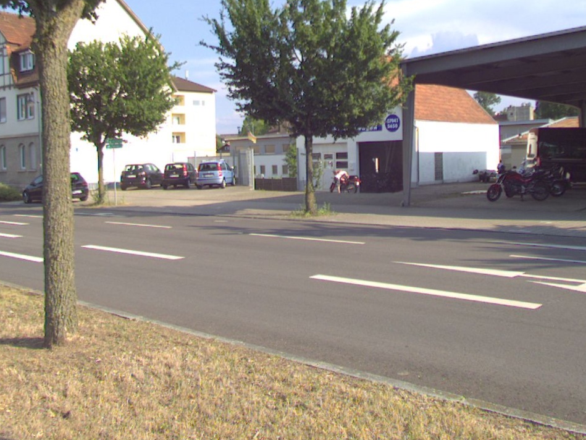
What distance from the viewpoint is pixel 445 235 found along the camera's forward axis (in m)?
13.7

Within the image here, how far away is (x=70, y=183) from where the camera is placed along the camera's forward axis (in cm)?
440

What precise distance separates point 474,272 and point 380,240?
4.36 m

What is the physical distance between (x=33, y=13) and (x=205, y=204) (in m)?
21.8

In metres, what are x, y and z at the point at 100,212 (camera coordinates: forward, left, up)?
(24.90, 7.79, 0.31)

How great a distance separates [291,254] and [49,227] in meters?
6.86

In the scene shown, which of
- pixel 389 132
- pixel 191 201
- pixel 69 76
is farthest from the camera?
pixel 389 132

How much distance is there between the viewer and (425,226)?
51.7 feet

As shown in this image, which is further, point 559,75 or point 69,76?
point 559,75

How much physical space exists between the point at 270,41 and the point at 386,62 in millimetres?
3670

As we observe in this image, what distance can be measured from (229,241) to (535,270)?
22.3ft

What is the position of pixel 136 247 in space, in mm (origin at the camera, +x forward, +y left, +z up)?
(12508, 3170, -535)

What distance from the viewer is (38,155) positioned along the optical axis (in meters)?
4.28

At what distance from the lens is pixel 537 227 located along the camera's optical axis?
1463 centimetres

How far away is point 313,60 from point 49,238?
14.4 meters

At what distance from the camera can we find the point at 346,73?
1735cm

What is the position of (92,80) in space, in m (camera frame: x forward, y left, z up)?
(25.31, 8.40, 5.68)

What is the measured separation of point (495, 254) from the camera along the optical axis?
1038cm

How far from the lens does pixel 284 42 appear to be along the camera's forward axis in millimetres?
18367

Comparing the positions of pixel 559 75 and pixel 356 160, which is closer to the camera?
pixel 559 75

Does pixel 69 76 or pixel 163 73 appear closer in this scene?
pixel 69 76

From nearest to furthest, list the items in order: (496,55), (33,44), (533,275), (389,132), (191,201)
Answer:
(33,44), (533,275), (496,55), (191,201), (389,132)

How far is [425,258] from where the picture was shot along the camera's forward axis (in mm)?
10296
